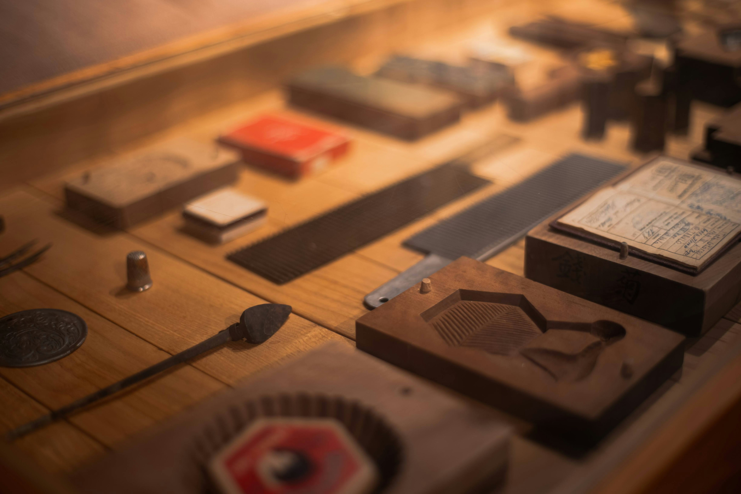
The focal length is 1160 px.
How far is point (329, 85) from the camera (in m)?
0.919
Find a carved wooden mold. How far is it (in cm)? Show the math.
Location: (523, 347)
Opposite edges: (361, 318), (670, 375)
Size in the image = √((670 - 361)² + (375 - 318)²) = 314 px
True size ≈ 15.7 cm
Distance = focal length · true size / size in the image = 1160 · 15.7 / 314 = 58.0 cm
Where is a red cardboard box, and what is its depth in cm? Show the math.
Location: (287, 146)
Opposite edges: (218, 138), (346, 152)
Size in the image = √((346 - 218)² + (152 - 138)²) = 129 px
True size ≈ 9.2 cm
Distance = focal length · true size / size in the image = 1160 · 9.2 / 129 = 82.7 cm
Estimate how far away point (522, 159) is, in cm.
83.3
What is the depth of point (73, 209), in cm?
76.6
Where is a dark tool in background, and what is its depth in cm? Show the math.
Location: (362, 219)
Opposite edges: (251, 270), (516, 139)
Size in the image = √((516 - 251)² + (270 - 139)²) = 296 px
True size ≈ 19.1 cm
Distance = focal length · true size / size in the image = 1160 · 19.1 / 296 = 74.9 cm
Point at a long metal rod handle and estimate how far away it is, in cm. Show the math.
Location: (121, 385)
Opposite edges: (5, 436), (230, 336)
Size in the image = √((230 - 5)² + (436 - 336)²) = 246 px
True size ≈ 12.5 cm
Distance = focal length · true size / size in the image = 1160 · 12.5 / 246 = 58.9 cm
